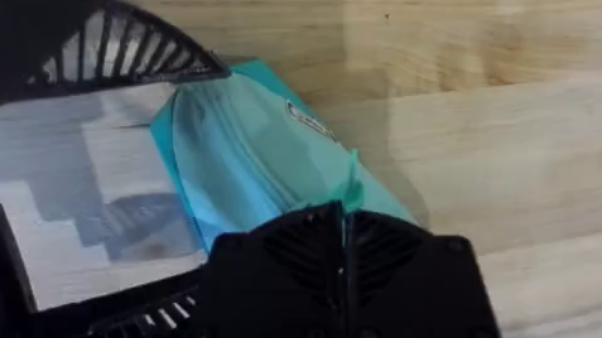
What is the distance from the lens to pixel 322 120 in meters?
0.29

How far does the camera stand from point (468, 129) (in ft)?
1.02

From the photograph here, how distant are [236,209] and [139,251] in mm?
121

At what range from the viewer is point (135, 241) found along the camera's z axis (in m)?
0.30

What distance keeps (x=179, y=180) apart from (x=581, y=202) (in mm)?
307

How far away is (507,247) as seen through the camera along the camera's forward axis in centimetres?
35.7

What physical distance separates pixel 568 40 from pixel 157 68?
0.26m

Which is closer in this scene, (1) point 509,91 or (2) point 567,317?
(1) point 509,91

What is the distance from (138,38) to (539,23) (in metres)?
0.25

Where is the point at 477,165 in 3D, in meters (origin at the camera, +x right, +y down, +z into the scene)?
(0.127, -0.002, 0.323)

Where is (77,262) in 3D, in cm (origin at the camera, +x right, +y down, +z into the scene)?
(-14.0, 5.9, 30.2)

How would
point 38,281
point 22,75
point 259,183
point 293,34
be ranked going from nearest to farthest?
point 22,75, point 259,183, point 293,34, point 38,281

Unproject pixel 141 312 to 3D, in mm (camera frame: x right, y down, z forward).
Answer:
(-68, 62, 204)

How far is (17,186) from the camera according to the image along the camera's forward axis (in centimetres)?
27.7

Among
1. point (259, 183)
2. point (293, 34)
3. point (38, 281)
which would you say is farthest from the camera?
point (38, 281)

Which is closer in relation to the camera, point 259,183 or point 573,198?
point 259,183

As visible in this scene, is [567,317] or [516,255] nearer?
[516,255]

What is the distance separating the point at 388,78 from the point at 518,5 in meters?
0.10

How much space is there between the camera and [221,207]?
222mm

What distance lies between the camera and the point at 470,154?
31.8 centimetres

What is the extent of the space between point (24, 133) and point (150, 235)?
0.09 meters

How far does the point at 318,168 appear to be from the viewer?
0.700 ft

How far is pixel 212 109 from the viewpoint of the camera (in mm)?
216
